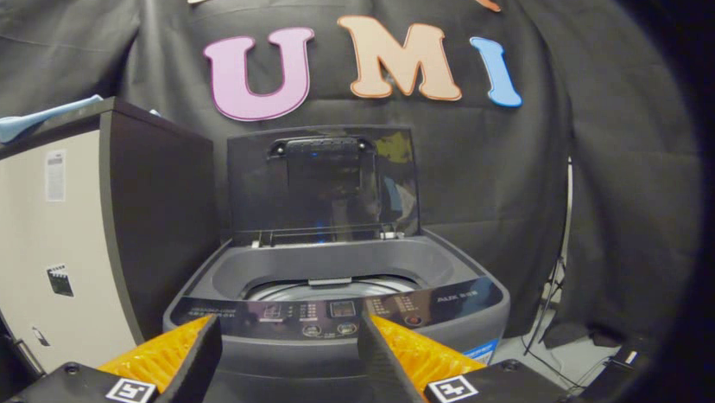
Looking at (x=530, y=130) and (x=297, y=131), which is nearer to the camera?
(x=297, y=131)

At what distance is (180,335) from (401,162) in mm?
478

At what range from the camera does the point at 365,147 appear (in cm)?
50.9

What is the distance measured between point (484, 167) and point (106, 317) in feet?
2.915

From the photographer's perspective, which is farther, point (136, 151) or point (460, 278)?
point (460, 278)

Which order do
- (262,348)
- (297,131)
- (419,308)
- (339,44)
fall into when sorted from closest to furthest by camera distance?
(262,348)
(419,308)
(297,131)
(339,44)

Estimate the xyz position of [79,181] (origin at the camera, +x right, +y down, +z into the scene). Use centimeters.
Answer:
(-25.1, -2.6, 16.5)

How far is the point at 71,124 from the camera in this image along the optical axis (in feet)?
0.491

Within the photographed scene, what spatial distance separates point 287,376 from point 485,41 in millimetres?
1076

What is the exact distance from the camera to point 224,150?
65.7 centimetres

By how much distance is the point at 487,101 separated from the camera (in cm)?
74.6

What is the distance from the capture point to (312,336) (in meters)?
0.210

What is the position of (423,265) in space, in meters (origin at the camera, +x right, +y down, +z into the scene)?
(0.113, 0.119, 0.450)

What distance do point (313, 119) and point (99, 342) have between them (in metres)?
0.679

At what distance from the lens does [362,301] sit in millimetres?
280

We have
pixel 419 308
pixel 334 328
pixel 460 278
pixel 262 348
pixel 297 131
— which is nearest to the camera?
pixel 262 348

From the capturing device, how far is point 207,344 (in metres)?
0.106

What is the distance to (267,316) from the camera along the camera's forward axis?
0.238 meters

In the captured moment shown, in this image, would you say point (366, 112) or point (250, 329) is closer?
point (250, 329)

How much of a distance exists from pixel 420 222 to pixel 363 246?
12.6cm

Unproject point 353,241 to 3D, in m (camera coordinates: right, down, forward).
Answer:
(-0.005, 0.080, 0.493)

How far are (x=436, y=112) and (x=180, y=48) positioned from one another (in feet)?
2.527

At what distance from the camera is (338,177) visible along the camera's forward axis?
505mm
